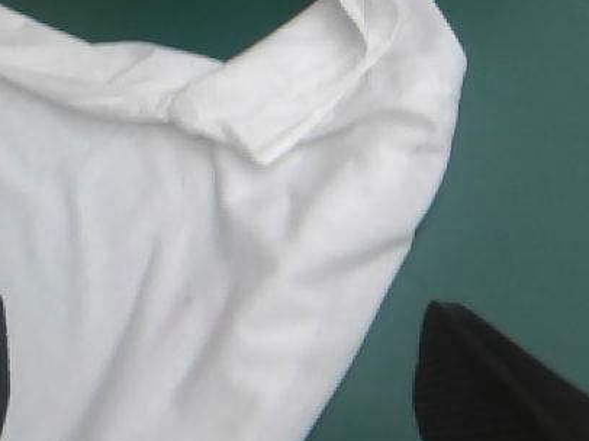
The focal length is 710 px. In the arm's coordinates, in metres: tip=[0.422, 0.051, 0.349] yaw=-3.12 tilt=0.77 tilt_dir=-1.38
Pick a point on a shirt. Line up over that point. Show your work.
Shirt: at (34, 208)
Going straight down, the gripper lands at: (286, 424)
Gap right in the image: about -0.148 m
Gap up in the image: about 0.120 m
Image right, in the arm's axes = (cos(yaw), sin(yaw)) = (cos(-3.12), sin(-3.12)) = (-1.000, -0.022)
Image up, in the arm's axes = (-sin(yaw), cos(yaw)) = (0.022, -1.000)
Move = gap right * image right + gap up * image up = -0.148 * (-1.000, -0.022) + 0.120 * (0.022, -1.000) = (0.151, -0.117) m
New position = tip + move = (0.422, 0.051) + (0.151, -0.117) = (0.573, -0.066) m
Distance to move = sqrt(0.151^2 + (-0.117)^2) = 0.191 m
Lined up before moving (within 0.02 m)? 0.191 >= 0.02, so no
